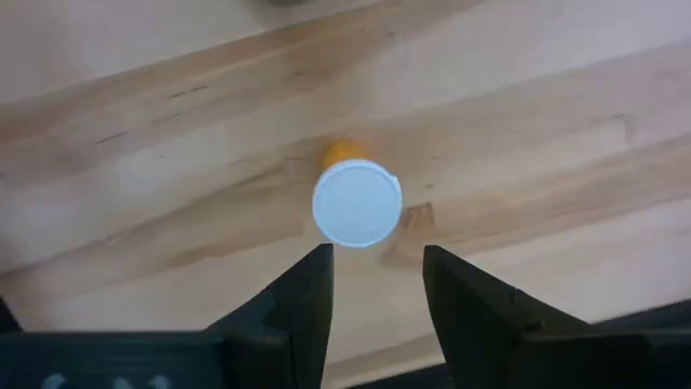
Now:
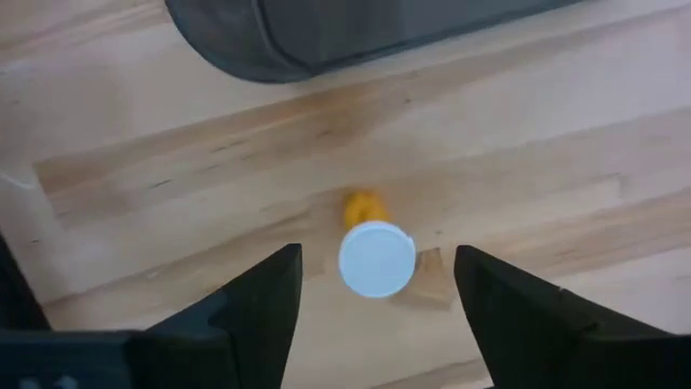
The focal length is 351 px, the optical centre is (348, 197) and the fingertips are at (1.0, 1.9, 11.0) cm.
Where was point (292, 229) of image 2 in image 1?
[264, 186]
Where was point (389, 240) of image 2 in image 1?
[369, 179]
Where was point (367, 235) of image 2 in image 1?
[344, 175]
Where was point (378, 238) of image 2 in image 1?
[355, 178]
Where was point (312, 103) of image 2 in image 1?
[284, 38]
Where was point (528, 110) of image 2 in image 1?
[525, 44]
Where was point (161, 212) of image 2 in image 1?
[119, 170]
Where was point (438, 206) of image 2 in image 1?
[428, 157]
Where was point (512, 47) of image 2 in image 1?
out of view
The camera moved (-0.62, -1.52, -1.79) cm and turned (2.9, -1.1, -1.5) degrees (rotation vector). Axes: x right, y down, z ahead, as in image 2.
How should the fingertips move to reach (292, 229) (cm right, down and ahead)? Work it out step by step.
Same point in image 1: (264, 186)
Lens distortion: small
Corrected for the turn = (264, 186) rotated by (-2.9, 1.1, 1.5) degrees = (271, 202)
Disparity in y = 202 - 229 = -27 px
Pixels from centre = 202 - 197 = 5 px
Depth = (focal length * move down - pixels from centre * move ahead) / disparity = (351 * (-1.52) - 5 * (-1.79)) / (-27) = (-533.52 - (-8.95)) / (-27) = -524.57 / (-27) = 19.4 cm
Right of the camera = (x - centre x) * depth / focal length = (292 - 348) * 19.4 / 351 = -3.1 cm
Down from the camera = (y - centre y) * depth / focal length = (229 - 197) * 19.4 / 351 = 1.8 cm
Offset = (right, down, depth) - fingertips = (-3.1, 1.8, 19.4) - (1.0, 1.9, 11.0) = (-4.1, -0.1, 8.4) cm
Is that point where the fingertips would close? no
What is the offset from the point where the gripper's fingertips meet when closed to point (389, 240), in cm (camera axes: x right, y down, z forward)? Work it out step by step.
Same point in image 1: (369, 179)
Lens distortion: small
Corrected for the turn = (369, 179) rotated by (-2.9, 1.1, 1.5) degrees = (376, 197)
Disparity in y = 197 - 240 = -43 px
Pixels from centre = 197 - 197 = 0 px
Depth = (focal length * move down - pixels from centre * move ahead) / disparity = (351 * (-1.52) - 0 * (-1.79)) / (-43) = (-533.52 - 0) / (-43) = -533.52 / (-43) = 12.4 cm
Right of the camera = (x - centre x) * depth / focal length = (389 - 348) * 12.4 / 351 = 1.4 cm
Down from the camera = (y - centre y) * depth / focal length = (240 - 197) * 12.4 / 351 = 1.5 cm
Offset = (right, down, depth) - fingertips = (1.4, 1.5, 12.4) - (1.0, 1.9, 11.0) = (0.4, -0.4, 1.4) cm
Is that point where the fingertips would close? maybe
